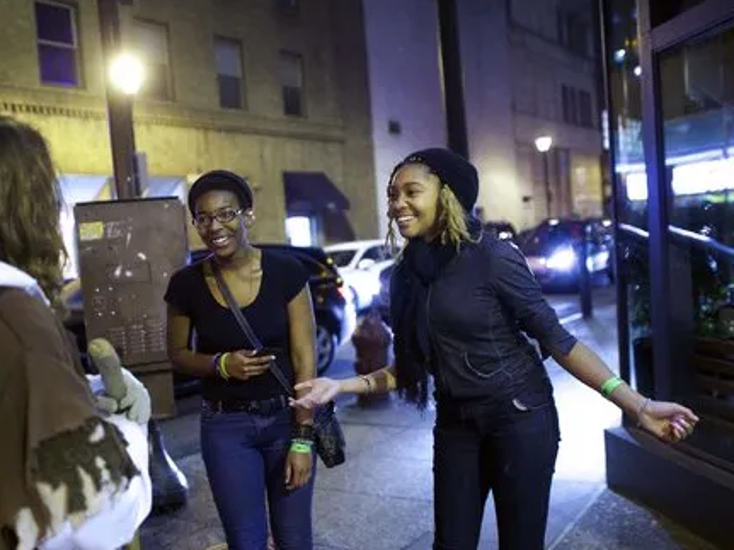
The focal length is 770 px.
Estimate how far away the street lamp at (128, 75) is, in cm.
536.3
